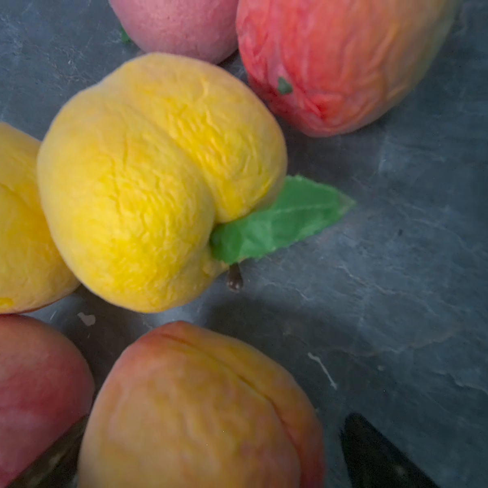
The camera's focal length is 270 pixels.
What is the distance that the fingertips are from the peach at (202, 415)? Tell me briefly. The peach at (202, 415) is located 1.4in from the end effector's fingertips.
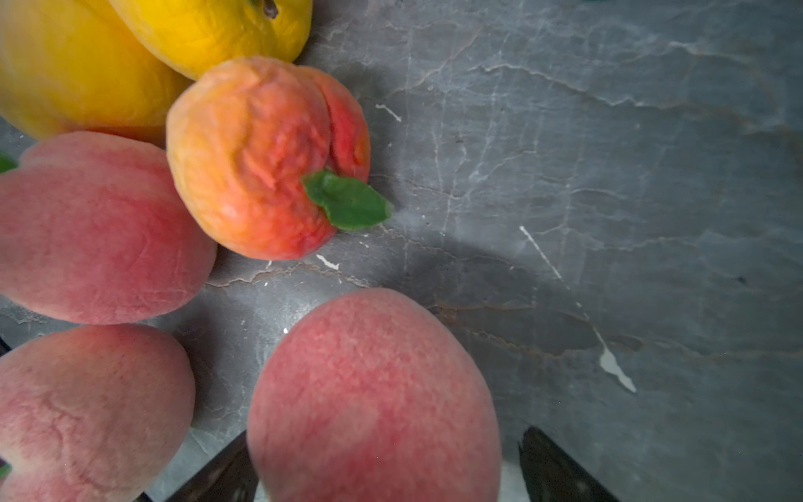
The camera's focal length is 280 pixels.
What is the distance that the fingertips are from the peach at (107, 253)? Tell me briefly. The peach at (107, 253) is located 4.5in from the end effector's fingertips.
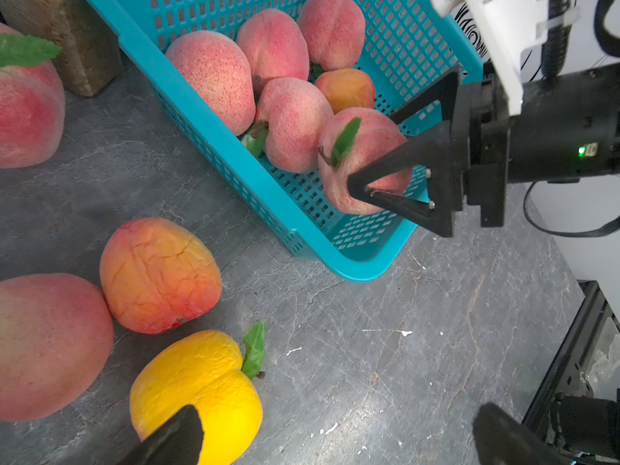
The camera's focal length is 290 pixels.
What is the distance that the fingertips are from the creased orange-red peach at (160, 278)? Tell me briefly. The creased orange-red peach at (160, 278) is located 5.4in from the end effector's fingertips.
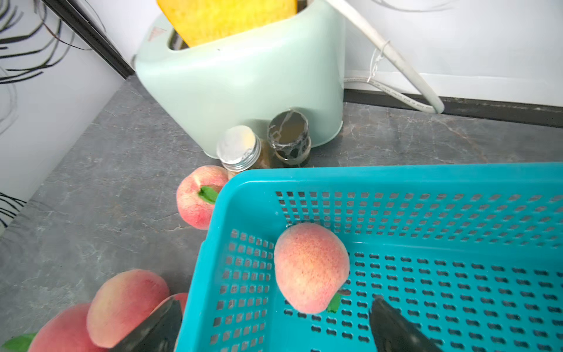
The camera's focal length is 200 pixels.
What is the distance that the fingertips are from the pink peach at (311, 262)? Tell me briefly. The pink peach at (311, 262) is located 3.1in from the end effector's fingertips.
